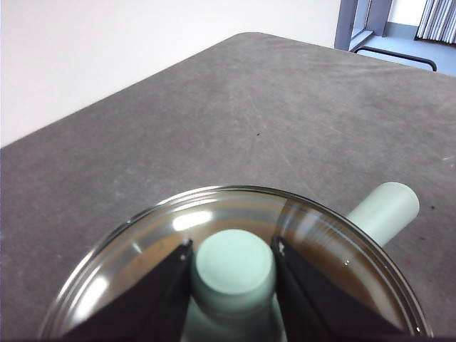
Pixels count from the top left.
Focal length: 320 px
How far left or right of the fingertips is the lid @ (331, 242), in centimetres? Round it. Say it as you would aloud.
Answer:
right: five centimetres
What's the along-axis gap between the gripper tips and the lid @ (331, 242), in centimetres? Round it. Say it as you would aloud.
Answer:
four centimetres
